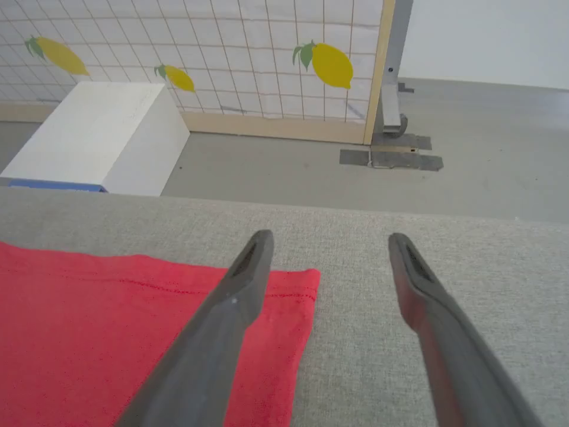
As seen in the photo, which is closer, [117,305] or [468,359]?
[468,359]

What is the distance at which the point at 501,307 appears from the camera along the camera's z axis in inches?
6.20

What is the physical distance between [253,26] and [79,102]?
43.5 cm

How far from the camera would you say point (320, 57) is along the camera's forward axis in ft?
1.83

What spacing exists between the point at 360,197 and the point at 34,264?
55.5 cm

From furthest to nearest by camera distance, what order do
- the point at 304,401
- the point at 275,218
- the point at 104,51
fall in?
1. the point at 104,51
2. the point at 275,218
3. the point at 304,401

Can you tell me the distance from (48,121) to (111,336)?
685 millimetres

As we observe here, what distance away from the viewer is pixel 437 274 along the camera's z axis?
17.5cm

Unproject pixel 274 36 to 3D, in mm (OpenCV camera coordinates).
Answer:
(-18, -329, 544)

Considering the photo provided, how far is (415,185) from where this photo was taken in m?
0.64

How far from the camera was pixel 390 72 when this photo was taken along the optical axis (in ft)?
2.38

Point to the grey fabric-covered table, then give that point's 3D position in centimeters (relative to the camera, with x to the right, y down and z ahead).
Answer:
(475, 284), at (11.8, 4.5, 16.8)

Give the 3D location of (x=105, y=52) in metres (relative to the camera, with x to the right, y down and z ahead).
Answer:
(-0.374, -0.339, 0.647)

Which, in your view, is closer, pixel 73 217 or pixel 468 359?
pixel 468 359

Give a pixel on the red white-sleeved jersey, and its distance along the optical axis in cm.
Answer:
(90,321), 17.8 cm

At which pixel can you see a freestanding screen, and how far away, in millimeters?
(237,54), 591 millimeters

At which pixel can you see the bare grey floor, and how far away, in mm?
(534, 155), 648 mm

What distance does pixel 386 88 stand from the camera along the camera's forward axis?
2.429ft

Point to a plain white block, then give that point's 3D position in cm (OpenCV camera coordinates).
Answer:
[90, 136], at (-37.9, -15.1, 61.4)

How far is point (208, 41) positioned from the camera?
581 millimetres

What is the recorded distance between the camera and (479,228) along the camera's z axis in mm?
196

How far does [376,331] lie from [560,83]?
919mm
